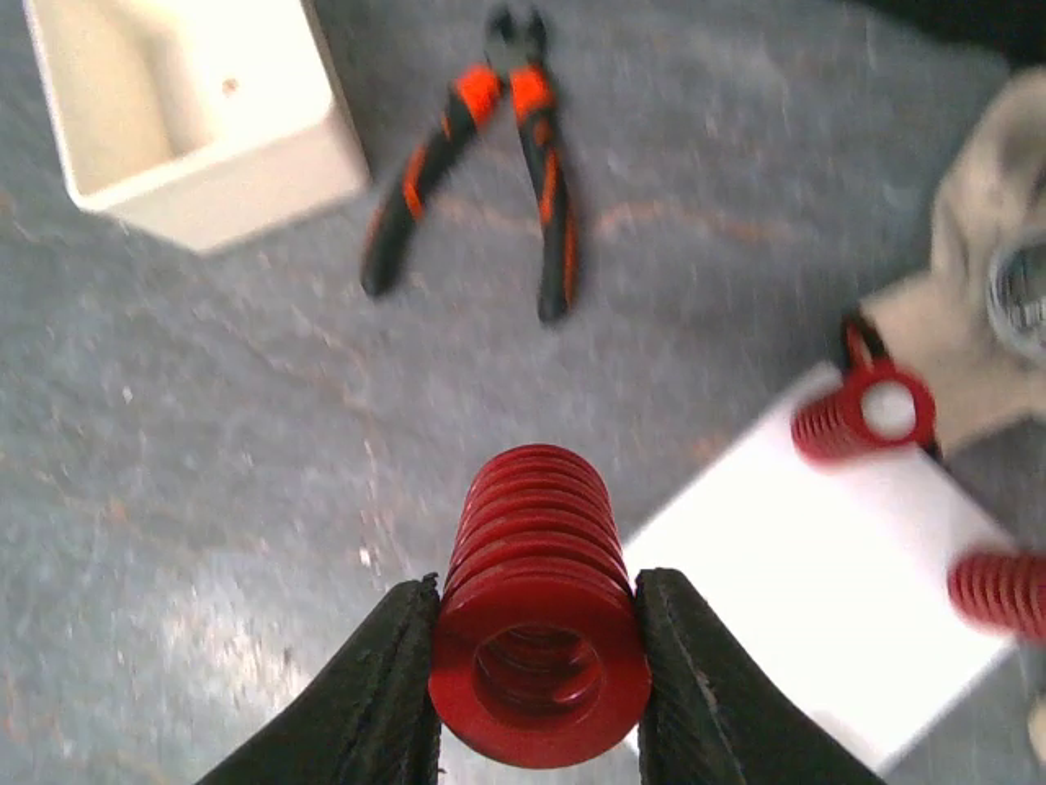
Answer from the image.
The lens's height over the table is 0.28m.
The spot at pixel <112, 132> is 0.04m above the table.
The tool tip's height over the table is 0.18m.
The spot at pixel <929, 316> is 0.02m above the table.
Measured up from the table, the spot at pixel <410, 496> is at 0.00m.
